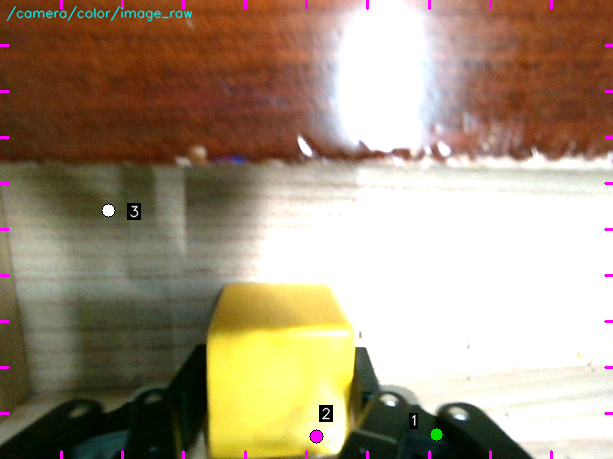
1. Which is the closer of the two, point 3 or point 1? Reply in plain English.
Between point 3 and point 1, the one that comes first in depth is point 1.
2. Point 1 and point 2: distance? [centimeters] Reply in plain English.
Between point 1 and point 2, the distance is 4.2 cm.
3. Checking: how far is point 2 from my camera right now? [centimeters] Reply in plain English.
The camera sees point 2 at a depth of 12.6 cm.
